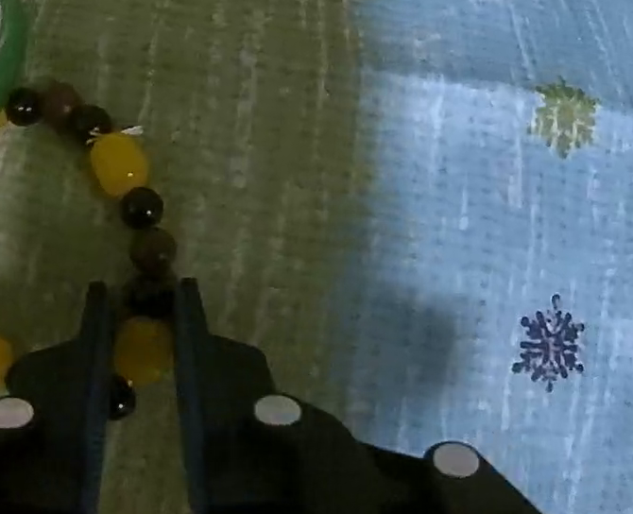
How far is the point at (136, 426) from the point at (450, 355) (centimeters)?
7.1 centimetres

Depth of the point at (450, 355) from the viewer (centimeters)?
13.2 centimetres

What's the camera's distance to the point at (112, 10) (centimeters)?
13.2 centimetres

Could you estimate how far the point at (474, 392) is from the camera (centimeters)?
13.1 centimetres

